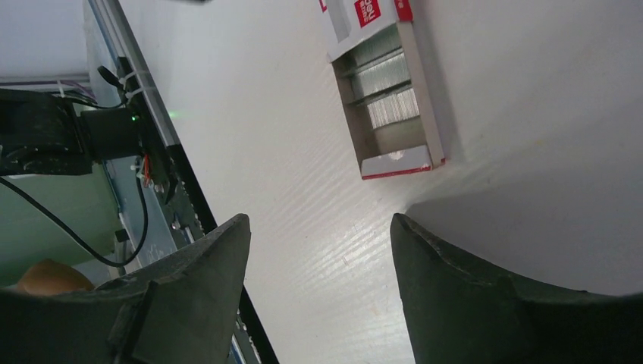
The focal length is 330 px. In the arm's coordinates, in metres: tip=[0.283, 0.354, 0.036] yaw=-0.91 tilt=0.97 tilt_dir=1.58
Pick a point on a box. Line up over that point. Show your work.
Box: pixel (374, 53)
Going straight down, the gripper lands at: (361, 203)
Offset right in the picture ≈ 0.010 m
Offset up in the picture ≈ 0.071 m
Picture right, in the arm's axes = (cos(yaw), sin(yaw)) = (cos(-0.91), sin(-0.91)) = (0.614, -0.790)
Picture up, in the arm's axes = (-sin(yaw), cos(yaw)) = (0.790, 0.614)
Move = offset right * picture right + offset up * picture up = 0.010 * (0.614, -0.790) + 0.071 * (0.790, 0.614) = (0.062, 0.036) m
Goal = tip + move = (0.283, 0.354) + (0.062, 0.036) = (0.345, 0.390) m
Length of the move = sqrt(0.062^2 + 0.036^2) = 0.072 m
Lined up before moving (within 0.02 m)? 0.072 >= 0.02, so no
